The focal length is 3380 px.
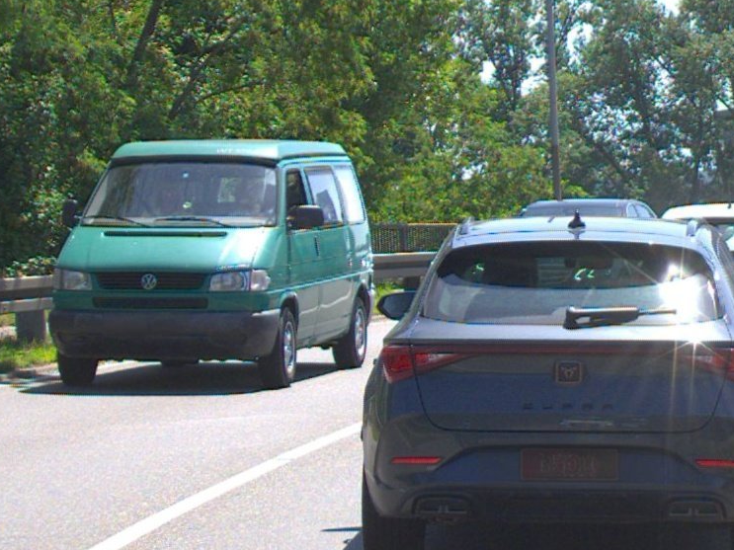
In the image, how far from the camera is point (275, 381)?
27328 millimetres

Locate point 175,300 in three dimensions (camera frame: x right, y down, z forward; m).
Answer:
(-1.51, 0.20, 26.65)

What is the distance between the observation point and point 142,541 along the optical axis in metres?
15.1

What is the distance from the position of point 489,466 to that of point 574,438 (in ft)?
1.15

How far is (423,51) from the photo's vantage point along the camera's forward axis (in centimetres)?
5180

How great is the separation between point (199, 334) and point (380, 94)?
2525cm

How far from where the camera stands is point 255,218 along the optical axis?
27.2 meters

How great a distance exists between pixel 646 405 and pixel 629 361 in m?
0.18

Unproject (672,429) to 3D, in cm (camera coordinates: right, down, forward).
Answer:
(114, 57, 1262)

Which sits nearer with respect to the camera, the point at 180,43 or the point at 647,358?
the point at 647,358

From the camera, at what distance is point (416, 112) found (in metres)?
52.0

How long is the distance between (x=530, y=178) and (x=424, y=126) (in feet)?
25.5

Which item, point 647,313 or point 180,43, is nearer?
point 647,313

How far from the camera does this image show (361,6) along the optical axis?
1814 inches

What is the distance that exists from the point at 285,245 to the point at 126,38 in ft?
57.3

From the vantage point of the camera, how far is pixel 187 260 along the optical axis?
87.5 ft

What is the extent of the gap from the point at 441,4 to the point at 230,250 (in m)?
25.2

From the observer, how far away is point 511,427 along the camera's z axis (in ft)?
41.5

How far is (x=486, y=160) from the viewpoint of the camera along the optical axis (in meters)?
61.6

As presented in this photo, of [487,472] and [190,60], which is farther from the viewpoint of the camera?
[190,60]

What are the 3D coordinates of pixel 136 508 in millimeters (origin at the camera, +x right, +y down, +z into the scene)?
(-1136, 1143, 16803)
